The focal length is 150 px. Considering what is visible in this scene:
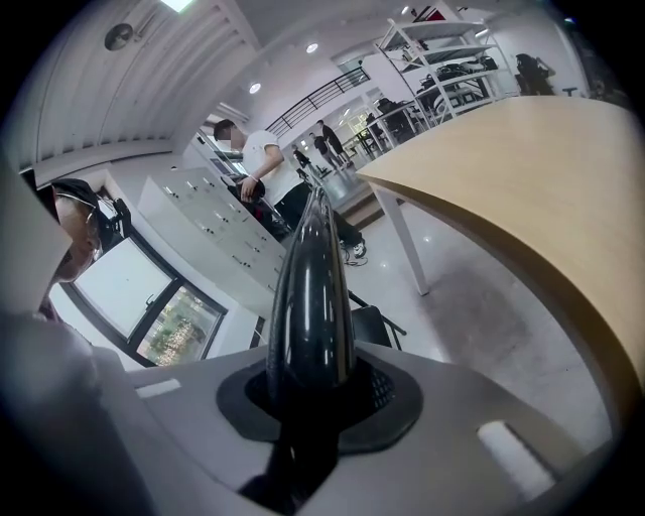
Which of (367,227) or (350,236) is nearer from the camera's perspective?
(350,236)

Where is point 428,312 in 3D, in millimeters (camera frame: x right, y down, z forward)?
(588, 282, 723)

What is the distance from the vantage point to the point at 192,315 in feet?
4.39

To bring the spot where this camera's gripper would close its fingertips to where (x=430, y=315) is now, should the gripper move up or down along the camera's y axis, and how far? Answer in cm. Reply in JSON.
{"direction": "down", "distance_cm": 24.1}

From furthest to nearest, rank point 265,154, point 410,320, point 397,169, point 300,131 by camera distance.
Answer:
1. point 300,131
2. point 265,154
3. point 410,320
4. point 397,169

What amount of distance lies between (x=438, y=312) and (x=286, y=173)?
141.2 cm

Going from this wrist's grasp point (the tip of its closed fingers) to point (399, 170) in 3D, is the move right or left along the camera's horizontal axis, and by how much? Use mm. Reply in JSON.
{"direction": "right", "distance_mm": 175}

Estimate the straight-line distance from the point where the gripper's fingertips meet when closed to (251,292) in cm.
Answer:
156.6

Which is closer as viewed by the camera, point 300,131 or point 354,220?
point 354,220

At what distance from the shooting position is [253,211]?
2.29 meters

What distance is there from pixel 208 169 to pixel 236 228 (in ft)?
3.10

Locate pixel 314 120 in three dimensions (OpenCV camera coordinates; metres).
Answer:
(-0.335, -6.203, 5.255)

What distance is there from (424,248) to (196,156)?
3652 millimetres

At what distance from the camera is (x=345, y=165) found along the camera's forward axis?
4.42m

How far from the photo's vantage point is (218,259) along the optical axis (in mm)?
1236

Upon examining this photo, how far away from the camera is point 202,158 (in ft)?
6.79

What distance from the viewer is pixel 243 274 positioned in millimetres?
1339

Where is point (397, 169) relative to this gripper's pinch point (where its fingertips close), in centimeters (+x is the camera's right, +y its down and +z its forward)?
(17.5, -26.0, 18.5)

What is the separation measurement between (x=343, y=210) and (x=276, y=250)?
1.05 m

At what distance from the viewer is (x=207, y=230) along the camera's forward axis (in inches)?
44.93

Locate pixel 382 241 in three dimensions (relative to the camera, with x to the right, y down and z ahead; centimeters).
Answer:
(56.6, -19.5, 137.9)

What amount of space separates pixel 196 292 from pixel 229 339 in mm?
670

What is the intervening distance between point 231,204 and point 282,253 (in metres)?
0.91

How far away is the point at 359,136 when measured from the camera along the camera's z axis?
153.83 inches

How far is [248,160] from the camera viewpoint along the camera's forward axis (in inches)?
41.14

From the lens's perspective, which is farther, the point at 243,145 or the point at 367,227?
the point at 367,227

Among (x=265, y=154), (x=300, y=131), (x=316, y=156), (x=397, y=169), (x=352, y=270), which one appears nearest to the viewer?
(x=397, y=169)
